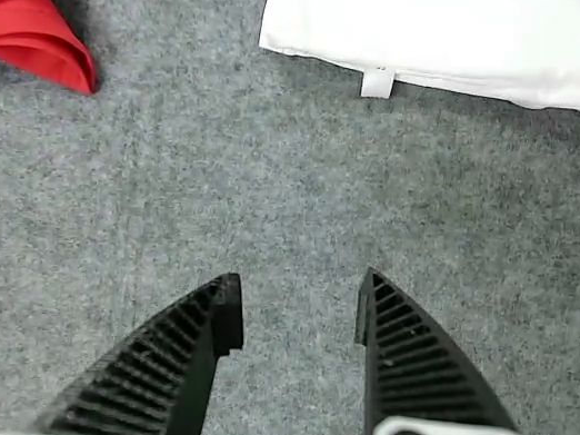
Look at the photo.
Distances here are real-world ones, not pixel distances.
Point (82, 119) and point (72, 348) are 0.12 metres apart.
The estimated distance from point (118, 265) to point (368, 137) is 0.14 metres.
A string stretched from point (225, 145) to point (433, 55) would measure 0.11 metres.
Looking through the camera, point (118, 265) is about 0.25 metres away.
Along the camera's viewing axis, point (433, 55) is 0.25 metres out.
